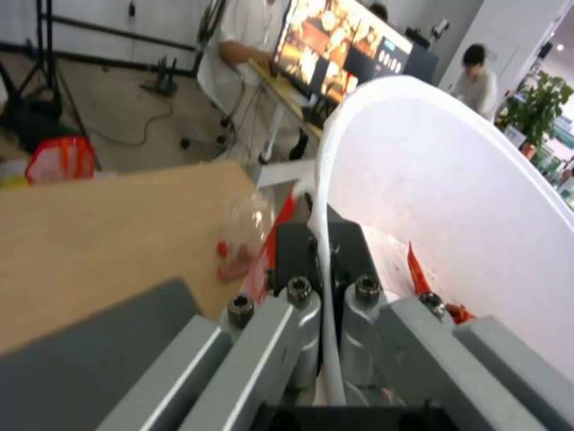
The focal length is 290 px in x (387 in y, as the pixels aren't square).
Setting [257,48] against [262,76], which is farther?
[257,48]

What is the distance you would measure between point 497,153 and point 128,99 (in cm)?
270.4

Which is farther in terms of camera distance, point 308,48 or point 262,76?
point 262,76

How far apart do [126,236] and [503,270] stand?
59.8 centimetres

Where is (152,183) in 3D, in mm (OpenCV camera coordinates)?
(-324, -59, 696)

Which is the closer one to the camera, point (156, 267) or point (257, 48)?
point (156, 267)

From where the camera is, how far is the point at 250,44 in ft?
6.080

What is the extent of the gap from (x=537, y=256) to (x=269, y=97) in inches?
66.91

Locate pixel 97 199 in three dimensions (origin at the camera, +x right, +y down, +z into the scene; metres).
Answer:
(-0.394, -0.026, 0.597)

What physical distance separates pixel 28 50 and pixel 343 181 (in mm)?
2920

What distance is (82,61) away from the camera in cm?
238.4

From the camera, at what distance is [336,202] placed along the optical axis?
0.705 feet

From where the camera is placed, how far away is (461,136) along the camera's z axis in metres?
0.205

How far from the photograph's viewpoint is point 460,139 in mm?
206

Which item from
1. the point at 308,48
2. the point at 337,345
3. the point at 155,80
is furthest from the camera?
the point at 155,80

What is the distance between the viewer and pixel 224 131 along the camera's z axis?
2.736 metres

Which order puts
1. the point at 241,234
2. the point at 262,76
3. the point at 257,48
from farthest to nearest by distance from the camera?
the point at 257,48
the point at 262,76
the point at 241,234

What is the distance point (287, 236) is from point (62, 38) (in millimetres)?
2928

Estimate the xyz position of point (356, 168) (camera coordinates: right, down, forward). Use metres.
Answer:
(0.050, -0.026, 0.209)

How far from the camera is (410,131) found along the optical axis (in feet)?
0.674

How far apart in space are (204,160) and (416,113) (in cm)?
226.6

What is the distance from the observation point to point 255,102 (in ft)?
5.852

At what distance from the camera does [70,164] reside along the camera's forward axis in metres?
1.372
